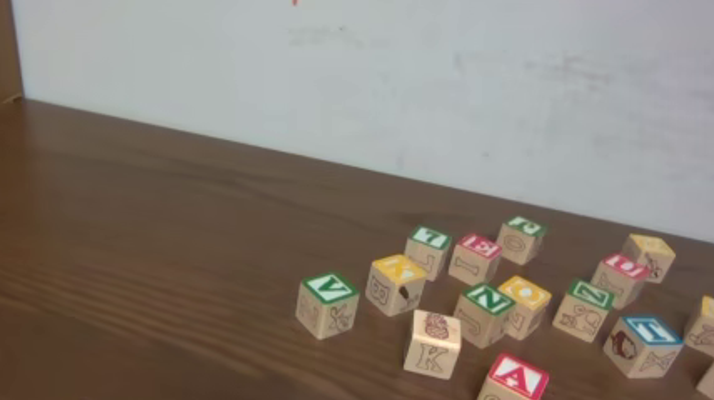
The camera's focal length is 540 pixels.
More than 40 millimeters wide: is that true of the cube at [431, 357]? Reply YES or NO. NO
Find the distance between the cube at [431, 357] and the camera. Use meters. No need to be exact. 0.34 meters
